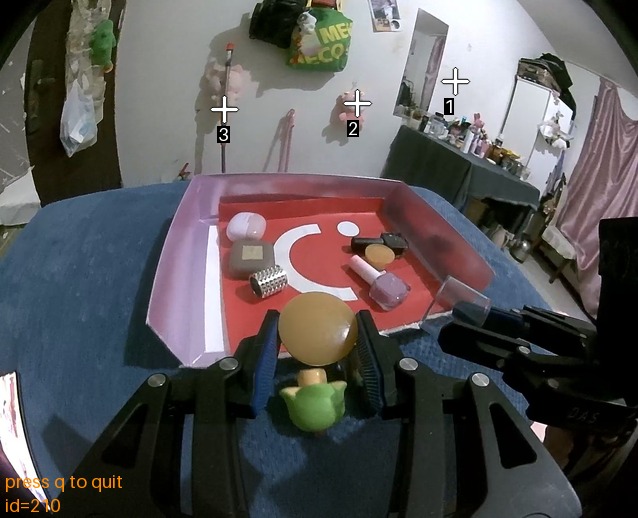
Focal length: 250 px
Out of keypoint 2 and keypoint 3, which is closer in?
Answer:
Keypoint 3.
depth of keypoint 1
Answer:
~51.6 inches.
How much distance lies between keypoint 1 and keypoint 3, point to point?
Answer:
~65.5 inches.
